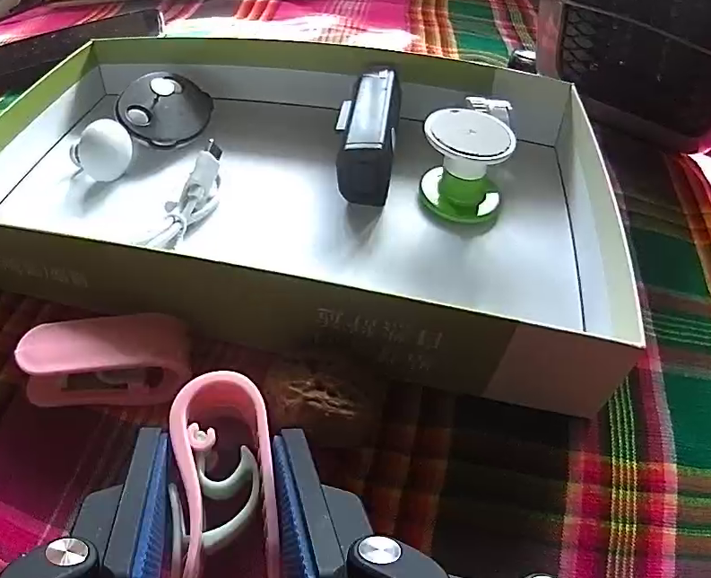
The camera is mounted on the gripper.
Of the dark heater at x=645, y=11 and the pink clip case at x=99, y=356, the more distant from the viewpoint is the dark heater.
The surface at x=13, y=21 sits 395 millimetres from the camera.
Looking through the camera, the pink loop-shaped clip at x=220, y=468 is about 114 millimetres away.
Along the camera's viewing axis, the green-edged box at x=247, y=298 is 144 millimetres out.
